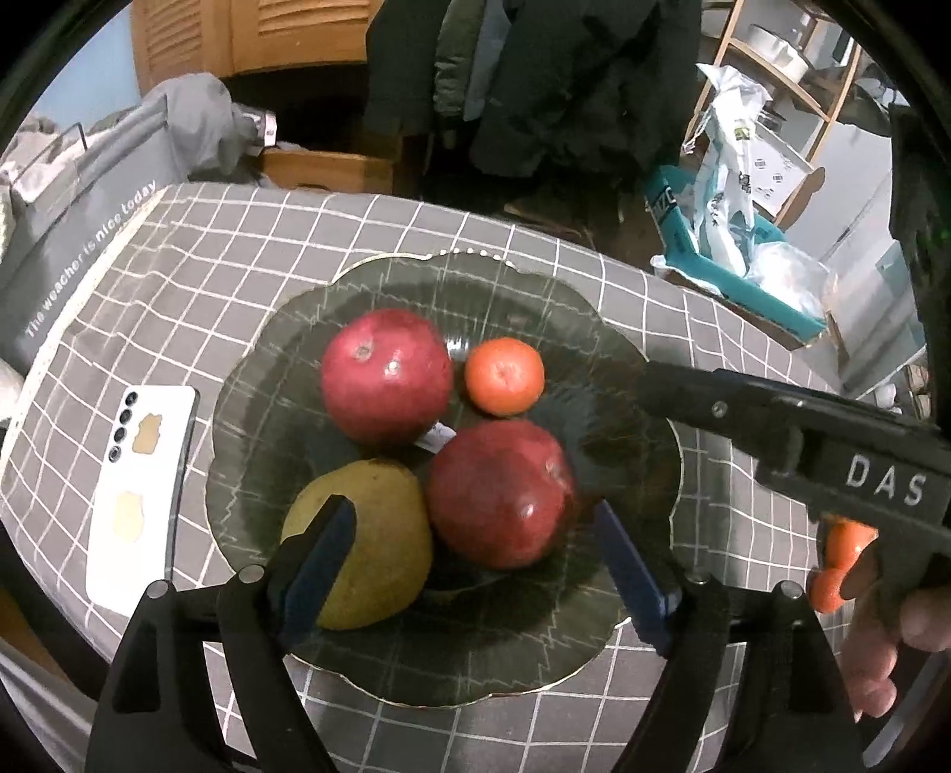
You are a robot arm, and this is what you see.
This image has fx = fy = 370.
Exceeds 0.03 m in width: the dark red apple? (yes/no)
yes

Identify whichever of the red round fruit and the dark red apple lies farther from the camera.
red round fruit

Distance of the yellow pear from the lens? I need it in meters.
0.13

